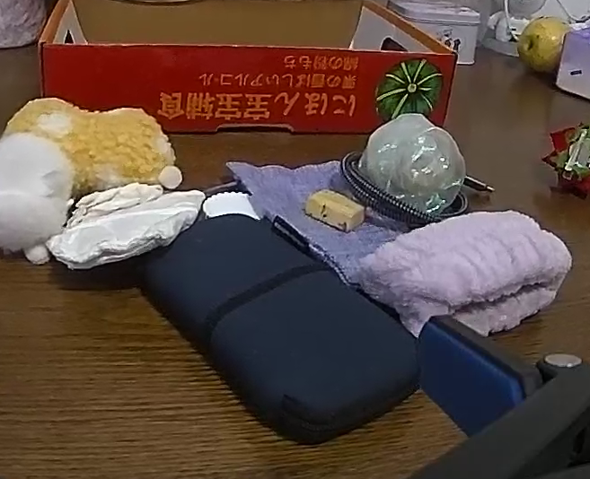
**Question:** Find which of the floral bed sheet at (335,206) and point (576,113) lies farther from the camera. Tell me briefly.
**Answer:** This photo doesn't show any floral bed sheet.

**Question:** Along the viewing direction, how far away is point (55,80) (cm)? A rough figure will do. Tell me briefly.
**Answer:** Close to 45 cm.

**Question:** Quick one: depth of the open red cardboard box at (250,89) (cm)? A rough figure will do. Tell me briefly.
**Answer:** Maybe 49 cm.

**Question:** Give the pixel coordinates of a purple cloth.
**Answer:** (299,187)

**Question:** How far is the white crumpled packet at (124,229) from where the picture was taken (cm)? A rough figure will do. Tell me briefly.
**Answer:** Roughly 32 cm from the viewpoint.

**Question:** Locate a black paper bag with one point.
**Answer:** The camera can't see the black paper bag from here.

